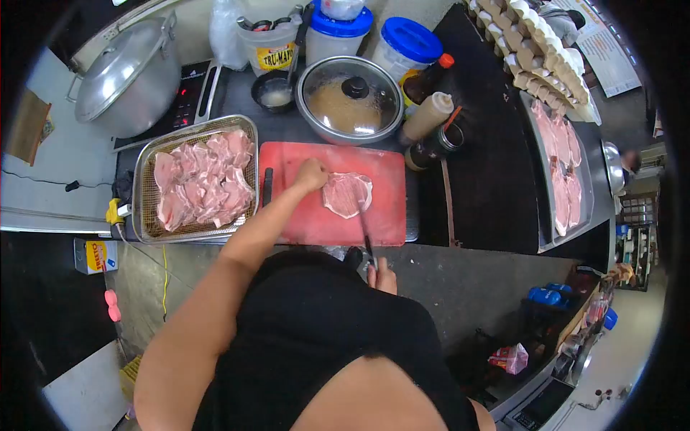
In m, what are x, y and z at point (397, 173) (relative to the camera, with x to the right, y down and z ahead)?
(0.163, -0.132, 0.580)

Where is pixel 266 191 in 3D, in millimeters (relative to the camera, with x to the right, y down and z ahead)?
(-183, -78, 543)

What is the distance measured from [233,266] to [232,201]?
0.216 meters

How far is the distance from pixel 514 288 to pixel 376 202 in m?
1.900

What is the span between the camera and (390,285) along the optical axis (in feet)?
1.505

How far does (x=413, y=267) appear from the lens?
1402 millimetres

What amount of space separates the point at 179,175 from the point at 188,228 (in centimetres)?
13.7

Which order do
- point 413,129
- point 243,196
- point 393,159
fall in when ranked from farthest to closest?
1. point 393,159
2. point 413,129
3. point 243,196

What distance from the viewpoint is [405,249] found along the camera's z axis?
54.74 inches

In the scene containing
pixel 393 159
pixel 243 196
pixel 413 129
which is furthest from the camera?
pixel 393 159

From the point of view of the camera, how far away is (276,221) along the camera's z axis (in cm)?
35.8

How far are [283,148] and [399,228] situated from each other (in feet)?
1.206

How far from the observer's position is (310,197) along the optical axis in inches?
21.86

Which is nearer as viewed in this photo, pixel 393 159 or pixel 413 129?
pixel 413 129

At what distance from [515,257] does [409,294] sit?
105.1cm

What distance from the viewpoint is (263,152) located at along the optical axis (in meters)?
0.527

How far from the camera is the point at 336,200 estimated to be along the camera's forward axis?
53.7 centimetres

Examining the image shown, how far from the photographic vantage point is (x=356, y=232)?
0.576m

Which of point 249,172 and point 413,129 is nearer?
point 249,172

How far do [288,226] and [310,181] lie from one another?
153mm

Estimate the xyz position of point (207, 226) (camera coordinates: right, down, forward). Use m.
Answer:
(-0.299, 0.011, 0.442)

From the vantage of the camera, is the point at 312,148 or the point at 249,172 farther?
the point at 312,148

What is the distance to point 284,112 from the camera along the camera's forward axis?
56.7 centimetres
